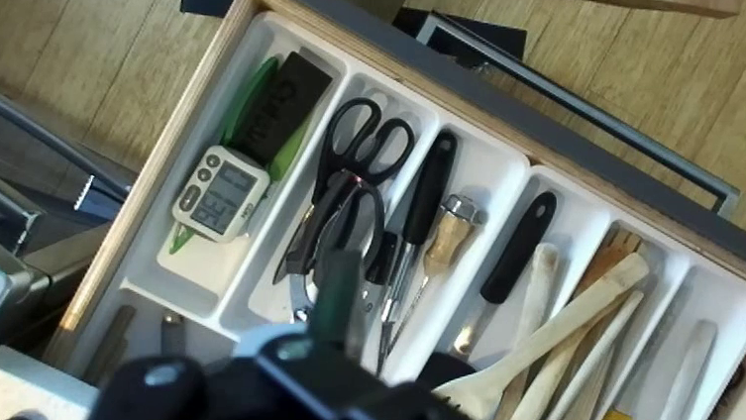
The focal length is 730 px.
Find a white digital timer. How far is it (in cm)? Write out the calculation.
Pixel: (220, 193)
Edge pixels: (199, 234), (244, 155)
Size in the image = √((244 - 199)² + (234 - 155)²) = 91 px
Real size ≈ 8.5 cm
Distance = focal length × real size / size in the image = 730 × 8.5 / 91 = 68.2 cm
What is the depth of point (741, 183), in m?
1.525
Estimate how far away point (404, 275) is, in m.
0.711
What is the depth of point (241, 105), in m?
0.672
